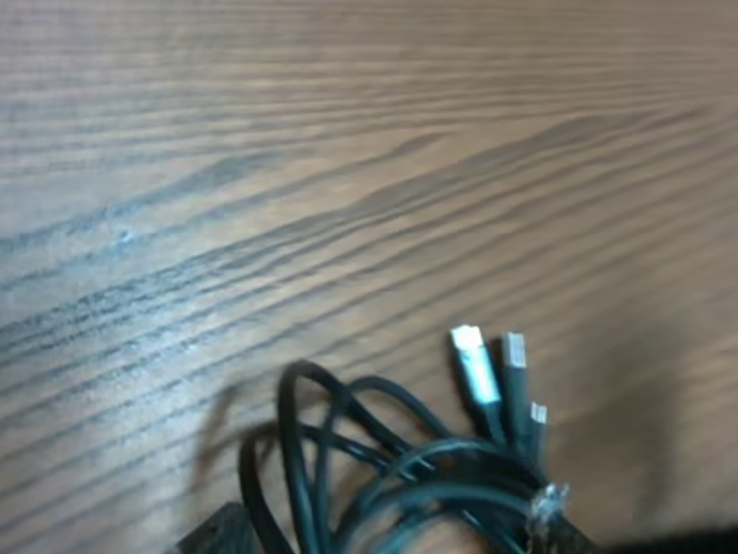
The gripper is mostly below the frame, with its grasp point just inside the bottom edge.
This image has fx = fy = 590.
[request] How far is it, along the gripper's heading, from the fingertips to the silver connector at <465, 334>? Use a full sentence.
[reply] Measured along the approach axis, the fingertips are short of the silver connector at <465, 334> by 4.9 inches.
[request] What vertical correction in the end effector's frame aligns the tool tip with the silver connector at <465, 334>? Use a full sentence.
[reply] The gripper's vertical error to the silver connector at <465, 334>, expressed in its own frame, is 1.0 inches down.
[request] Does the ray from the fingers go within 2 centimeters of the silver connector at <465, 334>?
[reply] Nope.
